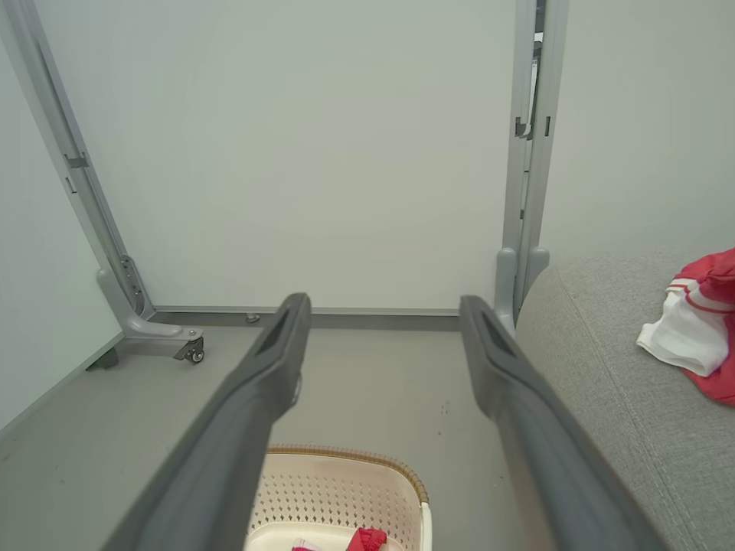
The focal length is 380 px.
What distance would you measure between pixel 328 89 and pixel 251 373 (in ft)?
2.473

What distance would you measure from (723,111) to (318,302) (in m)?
0.890

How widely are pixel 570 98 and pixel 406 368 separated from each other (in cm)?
62.3

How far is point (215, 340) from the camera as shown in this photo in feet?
3.357

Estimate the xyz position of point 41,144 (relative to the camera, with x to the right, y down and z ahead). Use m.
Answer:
(-0.656, -0.264, 0.734)

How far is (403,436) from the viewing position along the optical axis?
2.249ft

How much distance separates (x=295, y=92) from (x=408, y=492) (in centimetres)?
71.5

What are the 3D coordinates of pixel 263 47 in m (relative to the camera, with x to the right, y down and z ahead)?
(-0.200, -0.439, 0.712)

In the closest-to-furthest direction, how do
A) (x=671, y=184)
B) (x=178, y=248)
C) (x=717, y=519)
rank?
(x=717, y=519)
(x=671, y=184)
(x=178, y=248)

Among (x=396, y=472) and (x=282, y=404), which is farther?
(x=396, y=472)

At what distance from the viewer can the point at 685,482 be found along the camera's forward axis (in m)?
0.239

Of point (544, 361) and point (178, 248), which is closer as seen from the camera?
point (544, 361)

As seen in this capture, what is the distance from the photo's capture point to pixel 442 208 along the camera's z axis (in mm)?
797

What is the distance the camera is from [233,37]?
711mm

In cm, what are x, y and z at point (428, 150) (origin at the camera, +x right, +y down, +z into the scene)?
(12.1, -25.1, 75.1)

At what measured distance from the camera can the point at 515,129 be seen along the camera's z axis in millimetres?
707

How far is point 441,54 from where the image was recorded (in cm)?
67.3

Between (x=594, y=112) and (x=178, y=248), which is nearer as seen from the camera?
(x=594, y=112)

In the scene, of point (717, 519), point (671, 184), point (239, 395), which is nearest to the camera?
point (239, 395)

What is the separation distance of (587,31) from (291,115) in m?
0.553

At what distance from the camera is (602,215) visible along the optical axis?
29.27 inches

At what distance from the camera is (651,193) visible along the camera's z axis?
2.322ft

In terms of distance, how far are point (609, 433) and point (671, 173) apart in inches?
24.51
